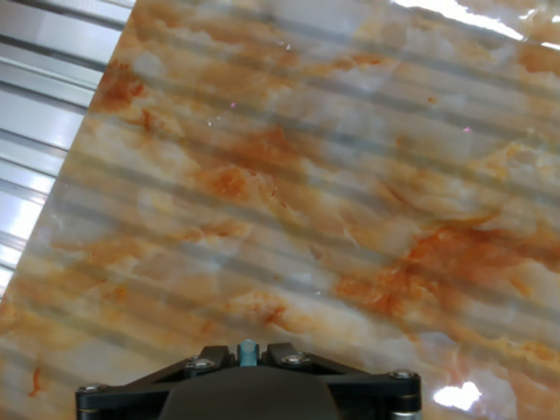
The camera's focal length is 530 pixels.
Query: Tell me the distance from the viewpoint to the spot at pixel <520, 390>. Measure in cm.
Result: Approximately 37 cm.
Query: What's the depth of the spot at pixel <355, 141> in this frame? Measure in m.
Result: Roughly 0.41 m from the viewpoint.
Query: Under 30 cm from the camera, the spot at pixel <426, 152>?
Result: No.
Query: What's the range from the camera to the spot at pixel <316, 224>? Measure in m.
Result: The camera is 0.40 m from the spot at pixel <316, 224>.
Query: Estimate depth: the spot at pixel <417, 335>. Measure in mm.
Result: 378 mm.
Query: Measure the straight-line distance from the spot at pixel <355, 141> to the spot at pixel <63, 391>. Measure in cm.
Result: Around 29 cm.
